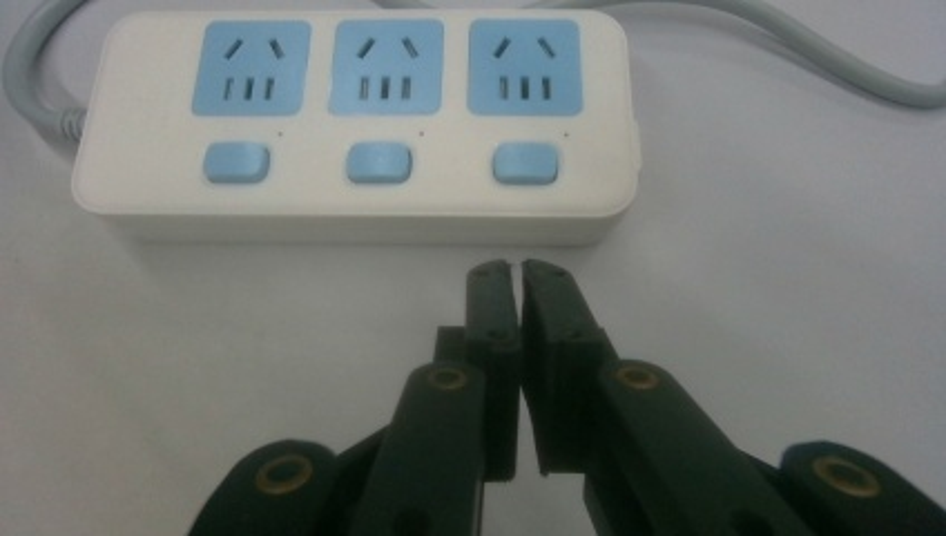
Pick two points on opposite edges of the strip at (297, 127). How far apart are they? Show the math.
Real span: about 16.8 cm
Edges: (83, 127), (636, 127)
Span in the image = 636 - 83 = 553 px
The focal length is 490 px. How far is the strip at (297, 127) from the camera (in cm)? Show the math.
Depth = focal length * real span / span in the image = 490 * 16.8 / 553 = 14.9 cm
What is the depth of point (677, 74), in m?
0.181
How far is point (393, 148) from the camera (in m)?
0.141
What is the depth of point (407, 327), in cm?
15.9
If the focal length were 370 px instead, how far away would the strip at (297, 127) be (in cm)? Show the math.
Depth = focal length * real span / span in the image = 370 * 16.8 / 553 = 11.2 cm
